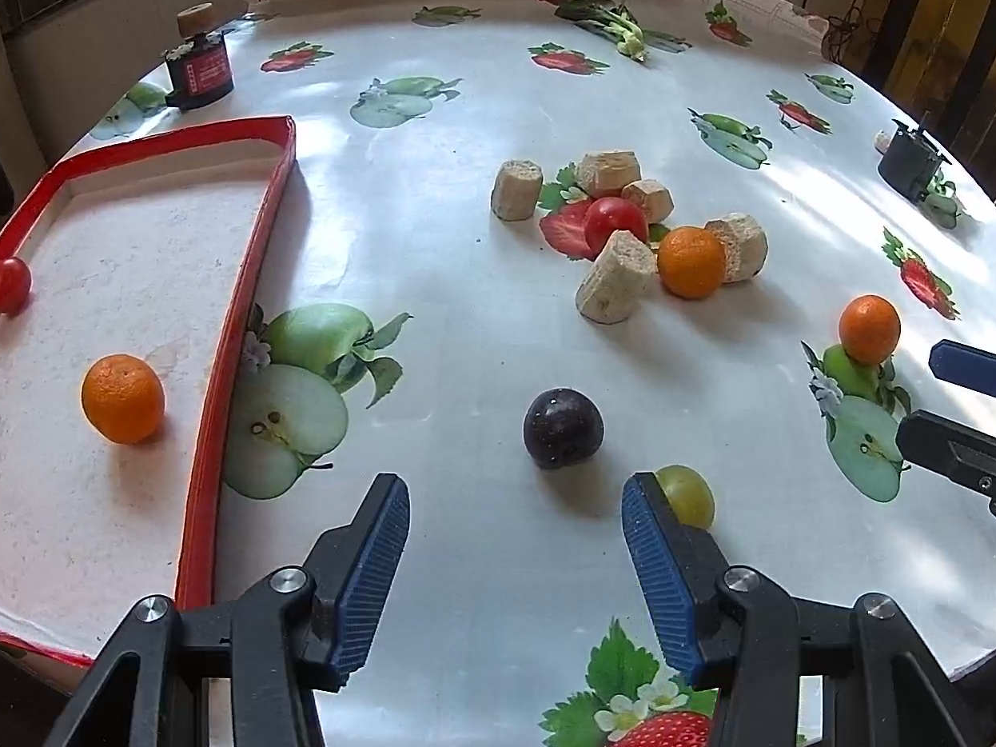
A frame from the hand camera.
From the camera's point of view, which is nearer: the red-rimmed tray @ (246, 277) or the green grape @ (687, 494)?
the green grape
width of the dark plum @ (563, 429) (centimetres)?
2.8 cm
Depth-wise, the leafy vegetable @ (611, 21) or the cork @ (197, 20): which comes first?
the cork
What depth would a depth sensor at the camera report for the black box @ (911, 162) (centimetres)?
33.5 cm
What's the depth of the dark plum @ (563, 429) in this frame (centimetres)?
16.3 cm
